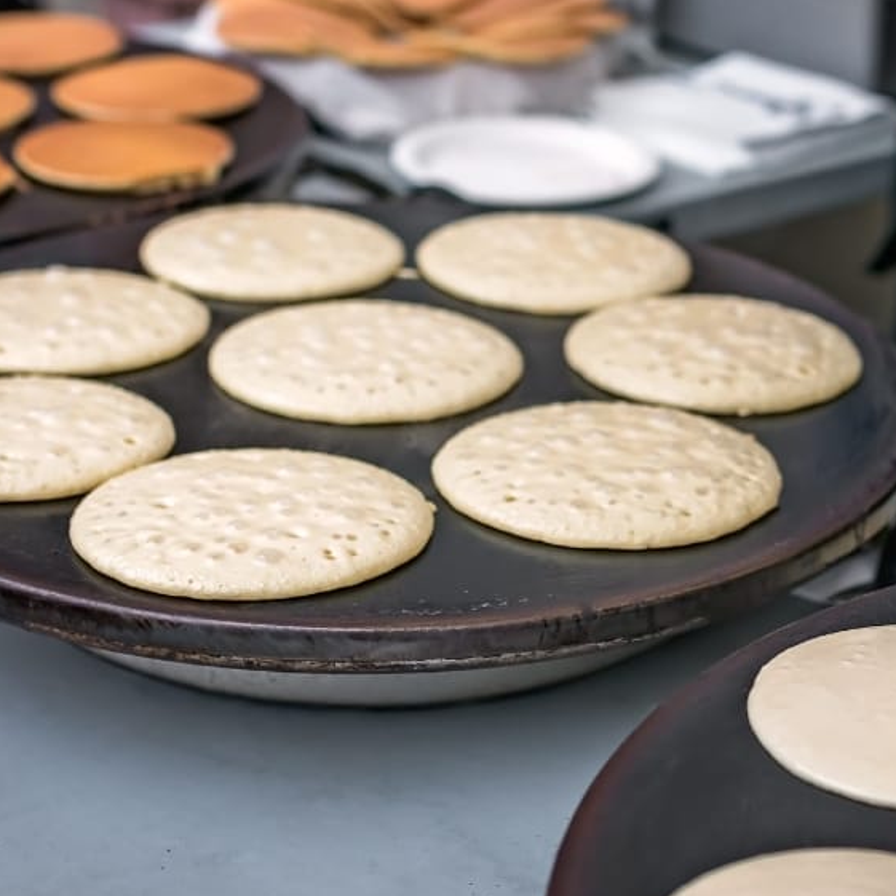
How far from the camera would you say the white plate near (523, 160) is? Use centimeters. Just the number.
156.8
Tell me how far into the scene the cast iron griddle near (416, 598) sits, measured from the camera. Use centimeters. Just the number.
99.8
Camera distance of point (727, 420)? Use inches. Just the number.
45.5
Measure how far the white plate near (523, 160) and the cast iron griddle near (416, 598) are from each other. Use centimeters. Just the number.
60.4
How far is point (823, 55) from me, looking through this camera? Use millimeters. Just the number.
1839
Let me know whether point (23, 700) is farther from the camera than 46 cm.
Yes.
